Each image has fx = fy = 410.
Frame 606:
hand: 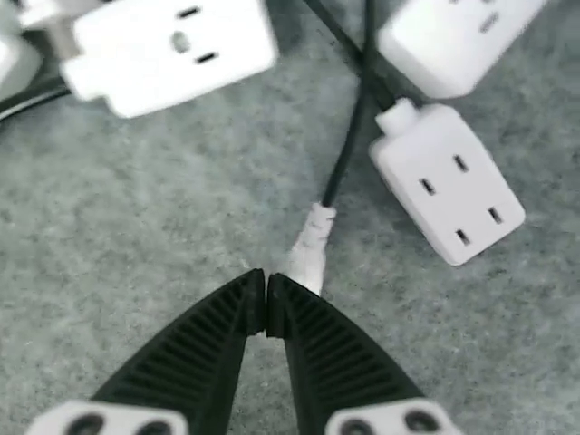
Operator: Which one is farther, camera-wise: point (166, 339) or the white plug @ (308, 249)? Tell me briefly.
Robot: The white plug @ (308, 249) is further away.
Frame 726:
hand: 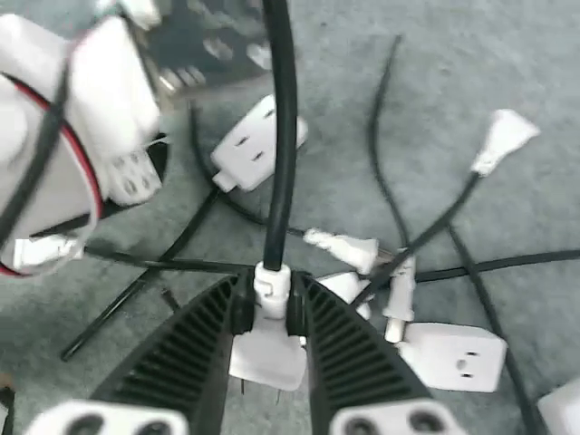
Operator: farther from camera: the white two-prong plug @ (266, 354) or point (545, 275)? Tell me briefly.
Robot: Point (545, 275) is the more distant one.
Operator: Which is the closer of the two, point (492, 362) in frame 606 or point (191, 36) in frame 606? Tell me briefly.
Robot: It looks like point (191, 36) in frame 606 is nearer.
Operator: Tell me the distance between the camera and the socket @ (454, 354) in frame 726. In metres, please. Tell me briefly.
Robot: Close to 0.210 metres.
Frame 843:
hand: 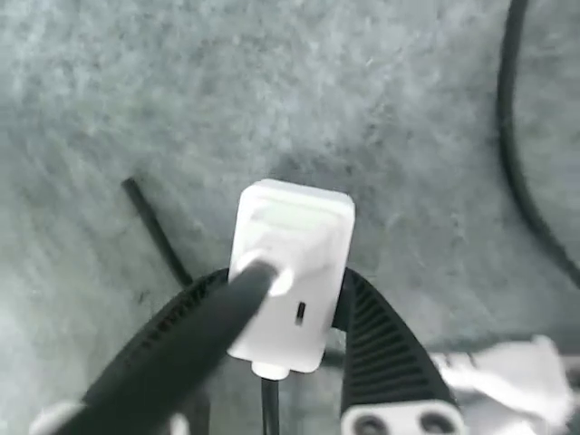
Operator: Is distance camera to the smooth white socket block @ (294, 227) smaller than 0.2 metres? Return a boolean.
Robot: True
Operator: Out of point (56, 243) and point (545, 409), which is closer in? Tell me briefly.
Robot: Point (545, 409) is closest.
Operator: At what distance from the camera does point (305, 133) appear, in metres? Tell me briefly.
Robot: It's about 0.125 metres away.
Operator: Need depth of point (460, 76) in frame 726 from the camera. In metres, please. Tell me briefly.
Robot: Maybe 0.254 metres.
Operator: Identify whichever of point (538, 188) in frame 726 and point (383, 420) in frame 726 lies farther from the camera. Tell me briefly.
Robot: Point (538, 188) in frame 726.
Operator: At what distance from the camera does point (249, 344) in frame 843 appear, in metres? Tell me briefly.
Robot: The camera is 0.111 metres from point (249, 344) in frame 843.
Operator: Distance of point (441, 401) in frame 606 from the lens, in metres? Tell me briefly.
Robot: Estimated at 0.185 metres.
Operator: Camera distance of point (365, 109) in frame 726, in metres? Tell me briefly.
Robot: About 0.249 metres from the camera.
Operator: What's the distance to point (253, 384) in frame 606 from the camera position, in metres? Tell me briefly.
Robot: 0.181 metres.
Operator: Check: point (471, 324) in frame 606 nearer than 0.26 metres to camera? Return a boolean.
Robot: True
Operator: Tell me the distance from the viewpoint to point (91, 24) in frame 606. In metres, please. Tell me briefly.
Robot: The depth is 0.109 metres.
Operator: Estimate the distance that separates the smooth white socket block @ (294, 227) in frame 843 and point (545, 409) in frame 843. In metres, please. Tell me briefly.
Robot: Looks like 0.093 metres.
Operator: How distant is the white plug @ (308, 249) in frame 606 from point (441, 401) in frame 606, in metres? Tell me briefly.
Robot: It comes to 0.098 metres.
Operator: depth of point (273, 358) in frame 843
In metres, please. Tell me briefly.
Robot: 0.111 metres or so.
